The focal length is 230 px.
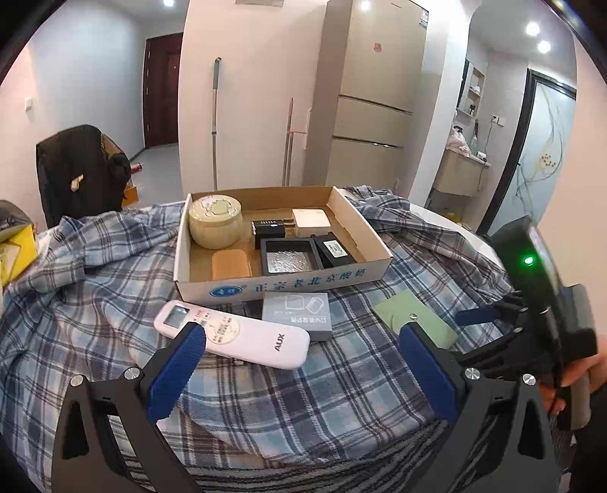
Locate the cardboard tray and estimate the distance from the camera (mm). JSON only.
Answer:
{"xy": [347, 212], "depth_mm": 352}

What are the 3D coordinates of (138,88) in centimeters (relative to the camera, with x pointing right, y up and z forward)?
(-271.6, 276.2, 234.7)

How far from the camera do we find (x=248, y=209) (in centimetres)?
36.4

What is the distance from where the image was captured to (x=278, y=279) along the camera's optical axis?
0.22 m

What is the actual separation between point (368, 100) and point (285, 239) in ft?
3.97

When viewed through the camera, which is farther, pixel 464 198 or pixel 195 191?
pixel 464 198

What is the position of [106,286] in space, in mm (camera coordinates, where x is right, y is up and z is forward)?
(-238, -36, 206)

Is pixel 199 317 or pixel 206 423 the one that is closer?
pixel 206 423

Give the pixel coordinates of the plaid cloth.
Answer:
(95, 265)

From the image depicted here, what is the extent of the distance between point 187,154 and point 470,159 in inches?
91.58

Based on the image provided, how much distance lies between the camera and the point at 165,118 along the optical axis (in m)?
2.98

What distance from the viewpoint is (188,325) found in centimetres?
9.5

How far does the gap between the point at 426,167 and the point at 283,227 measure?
1.72 meters

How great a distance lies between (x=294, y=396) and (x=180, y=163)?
1732mm

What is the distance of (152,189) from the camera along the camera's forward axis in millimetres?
1989

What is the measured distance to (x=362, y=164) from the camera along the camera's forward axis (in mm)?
1331

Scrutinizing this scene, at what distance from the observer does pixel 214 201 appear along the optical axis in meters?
0.29

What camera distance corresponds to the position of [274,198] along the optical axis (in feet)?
1.20

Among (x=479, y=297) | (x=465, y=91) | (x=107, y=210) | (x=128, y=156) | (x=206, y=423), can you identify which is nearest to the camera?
(x=206, y=423)
